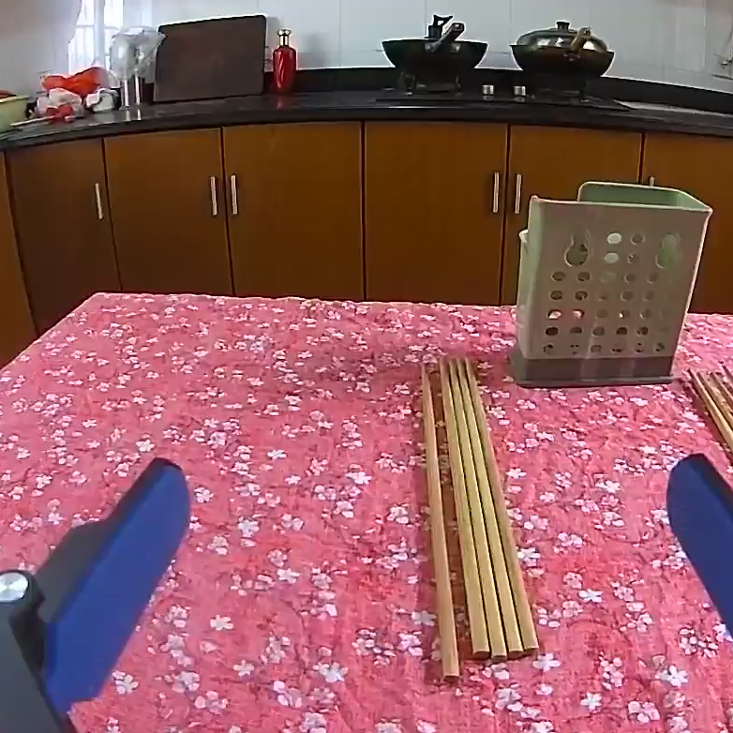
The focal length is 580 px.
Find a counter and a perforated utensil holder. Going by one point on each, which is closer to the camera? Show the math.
Counter: pixel (210, 111), depth ≈ 149.9 cm
Perforated utensil holder: pixel (608, 293), depth ≈ 40.1 cm
Compare the depths: 40.1 < 149.9
Answer: perforated utensil holder
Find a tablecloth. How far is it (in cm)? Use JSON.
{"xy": [266, 425], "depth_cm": 37.2}
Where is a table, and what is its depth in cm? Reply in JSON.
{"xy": [266, 725], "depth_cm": 17.5}
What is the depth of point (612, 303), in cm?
40.5
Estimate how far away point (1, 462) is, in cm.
29.6
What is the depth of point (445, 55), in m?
1.53
